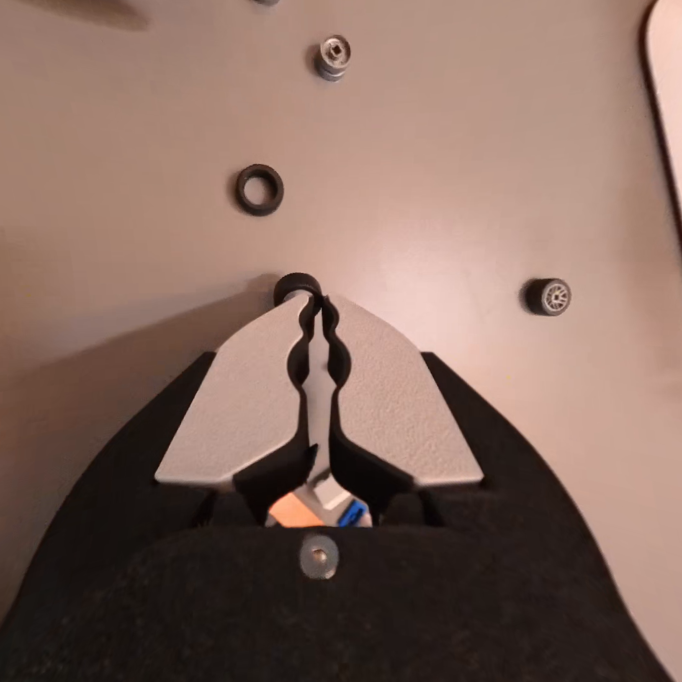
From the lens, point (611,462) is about 233 millimeters away.
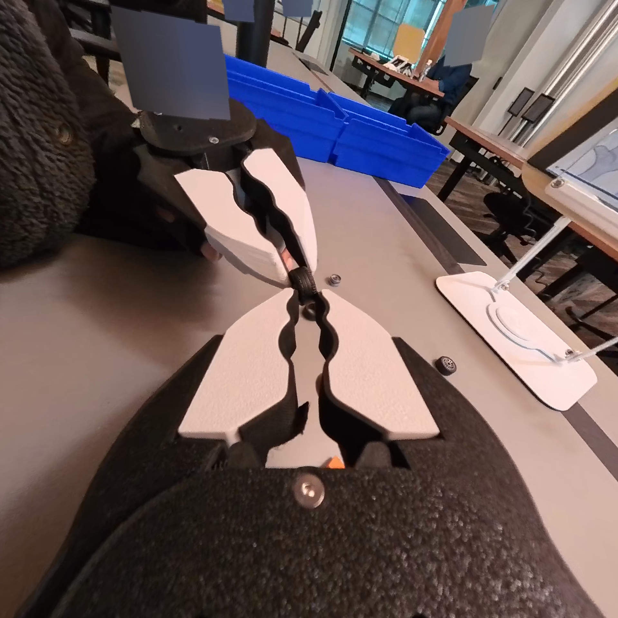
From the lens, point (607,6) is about 3166 millimeters away.
